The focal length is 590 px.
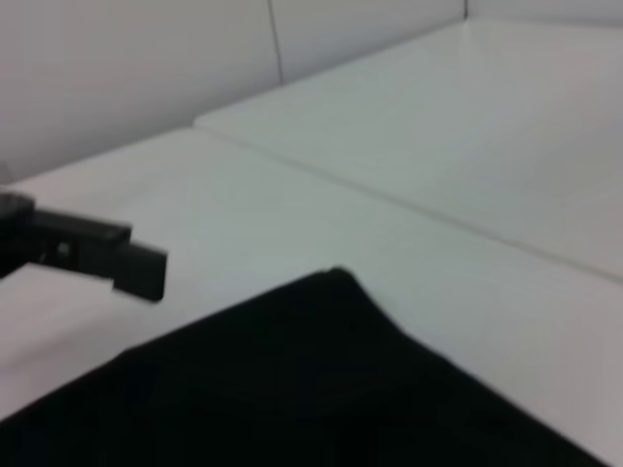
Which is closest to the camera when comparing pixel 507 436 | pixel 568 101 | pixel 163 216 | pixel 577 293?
pixel 507 436

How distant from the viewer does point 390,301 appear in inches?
14.91

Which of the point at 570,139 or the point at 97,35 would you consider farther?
the point at 97,35

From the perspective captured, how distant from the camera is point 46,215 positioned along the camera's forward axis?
31.6 cm

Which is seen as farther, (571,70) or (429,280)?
(571,70)

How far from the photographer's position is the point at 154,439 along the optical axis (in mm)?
294

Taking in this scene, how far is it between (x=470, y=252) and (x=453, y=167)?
14.4 centimetres

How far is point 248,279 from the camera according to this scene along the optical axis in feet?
1.383

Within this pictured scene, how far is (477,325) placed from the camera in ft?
1.140

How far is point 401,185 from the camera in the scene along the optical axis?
0.521 meters

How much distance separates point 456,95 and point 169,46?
1.192 feet

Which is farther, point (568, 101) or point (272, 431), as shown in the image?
point (568, 101)

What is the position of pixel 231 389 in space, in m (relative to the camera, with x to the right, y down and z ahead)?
(-0.046, 0.083, 0.317)

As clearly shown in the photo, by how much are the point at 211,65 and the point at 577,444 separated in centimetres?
67.2

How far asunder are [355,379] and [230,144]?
1.341 feet

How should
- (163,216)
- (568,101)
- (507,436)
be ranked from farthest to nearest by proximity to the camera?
1. (568,101)
2. (163,216)
3. (507,436)

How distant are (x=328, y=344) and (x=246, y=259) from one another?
0.410 feet

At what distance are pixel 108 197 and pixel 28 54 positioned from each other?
22.2cm

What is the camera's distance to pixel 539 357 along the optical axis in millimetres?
319

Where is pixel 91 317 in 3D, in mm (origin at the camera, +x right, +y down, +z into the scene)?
(-155, 56, 406)

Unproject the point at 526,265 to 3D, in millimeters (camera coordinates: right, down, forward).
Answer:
(139, 20, 394)

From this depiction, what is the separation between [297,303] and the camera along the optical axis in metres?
0.379

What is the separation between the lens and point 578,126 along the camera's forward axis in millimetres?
581
